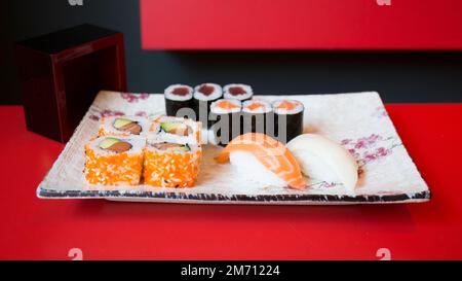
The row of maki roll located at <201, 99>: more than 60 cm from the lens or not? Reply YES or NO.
YES
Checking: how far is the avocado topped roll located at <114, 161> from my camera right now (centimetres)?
67.7
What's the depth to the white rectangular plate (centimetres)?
69.5
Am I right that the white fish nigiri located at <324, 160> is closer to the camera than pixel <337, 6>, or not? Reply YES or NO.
YES
